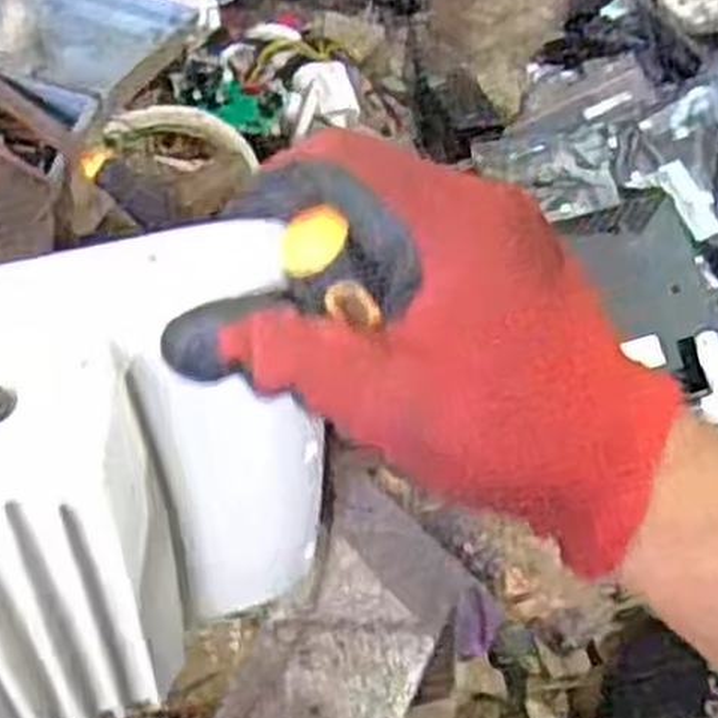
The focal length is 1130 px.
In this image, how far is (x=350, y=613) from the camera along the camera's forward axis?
0.510 metres

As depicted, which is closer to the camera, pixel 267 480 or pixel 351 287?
pixel 351 287

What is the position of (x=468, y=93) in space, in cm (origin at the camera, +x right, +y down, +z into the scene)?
(10.7, -26.1, 111.1)

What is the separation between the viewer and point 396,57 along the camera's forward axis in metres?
1.157

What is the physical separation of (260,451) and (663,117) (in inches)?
27.41

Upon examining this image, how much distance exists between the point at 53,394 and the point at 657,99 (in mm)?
861

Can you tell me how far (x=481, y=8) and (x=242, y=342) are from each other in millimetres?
962

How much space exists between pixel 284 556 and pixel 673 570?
198 mm

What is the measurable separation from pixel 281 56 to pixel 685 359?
453mm

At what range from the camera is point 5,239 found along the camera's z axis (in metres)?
0.506

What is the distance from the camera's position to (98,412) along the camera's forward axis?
30.5 cm

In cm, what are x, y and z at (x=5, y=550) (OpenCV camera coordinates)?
(-10.2, 5.5, 32.4)

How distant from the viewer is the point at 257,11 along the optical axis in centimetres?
119.6

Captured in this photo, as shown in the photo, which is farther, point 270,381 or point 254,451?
point 254,451

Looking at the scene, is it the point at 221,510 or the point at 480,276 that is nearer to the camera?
the point at 480,276

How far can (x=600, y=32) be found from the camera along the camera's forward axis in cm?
115.0

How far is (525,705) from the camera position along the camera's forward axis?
0.852 meters

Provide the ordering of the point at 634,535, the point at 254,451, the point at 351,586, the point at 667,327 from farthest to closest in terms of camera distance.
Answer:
the point at 667,327 > the point at 351,586 > the point at 254,451 > the point at 634,535

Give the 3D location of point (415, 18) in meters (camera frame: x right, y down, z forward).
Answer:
(0.060, -0.360, 1.191)

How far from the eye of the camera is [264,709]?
48.8 centimetres

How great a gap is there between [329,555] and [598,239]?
0.546m

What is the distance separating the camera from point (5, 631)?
0.344m

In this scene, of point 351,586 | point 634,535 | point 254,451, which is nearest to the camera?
point 634,535
